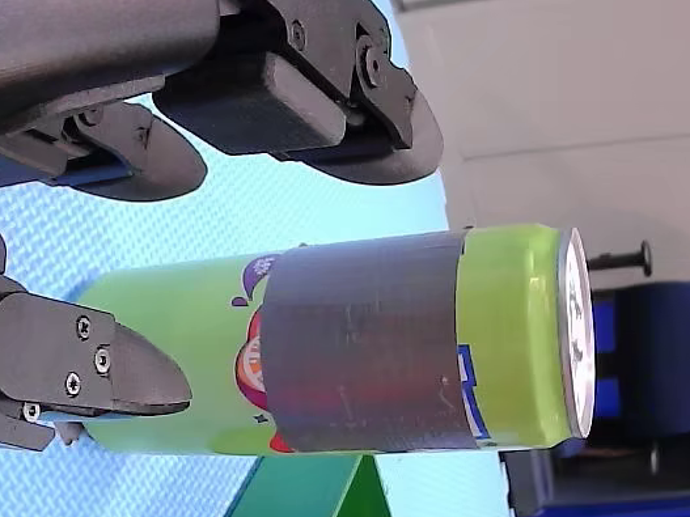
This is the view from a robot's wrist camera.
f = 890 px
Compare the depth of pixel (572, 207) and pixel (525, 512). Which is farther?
Pixel (525, 512)

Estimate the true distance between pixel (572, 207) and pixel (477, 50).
About 1.7 ft

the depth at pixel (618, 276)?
About 8.0 ft

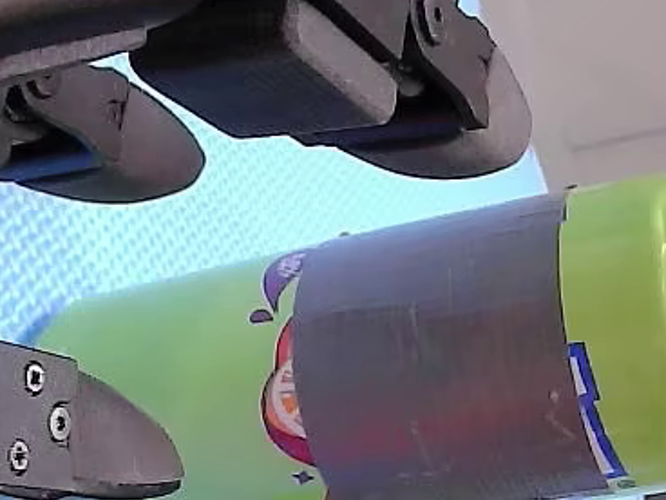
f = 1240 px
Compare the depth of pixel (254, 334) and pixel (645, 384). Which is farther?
Pixel (254, 334)

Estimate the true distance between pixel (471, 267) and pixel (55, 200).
About 0.4 ft

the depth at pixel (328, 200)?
About 1.3 ft

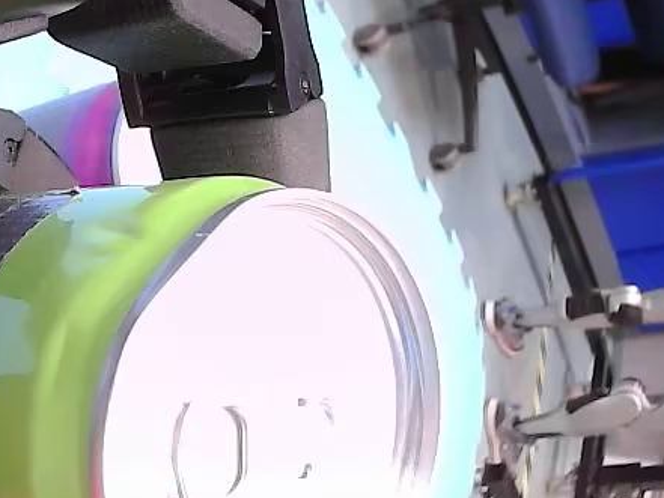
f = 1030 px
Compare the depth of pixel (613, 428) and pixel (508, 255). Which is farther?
Pixel (508, 255)

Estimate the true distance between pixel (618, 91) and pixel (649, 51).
About 2.2 ft

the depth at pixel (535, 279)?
About 8.8 ft

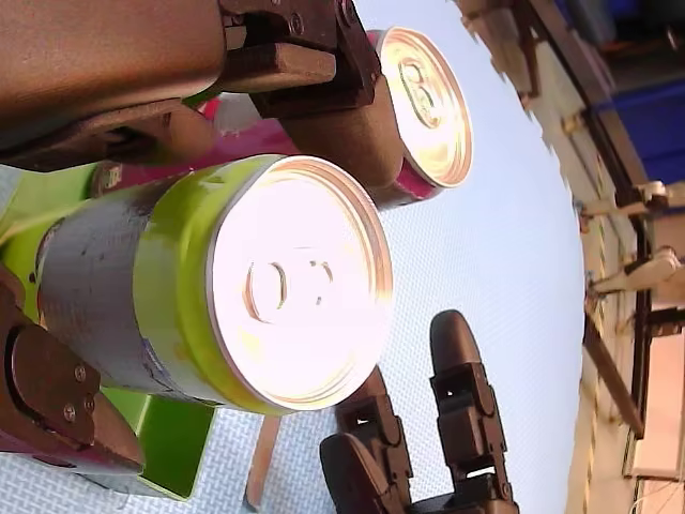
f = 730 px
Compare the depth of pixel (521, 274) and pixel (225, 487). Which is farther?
Pixel (521, 274)

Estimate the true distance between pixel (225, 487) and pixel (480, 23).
About 6.4 ft

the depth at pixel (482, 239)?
About 1.8 ft

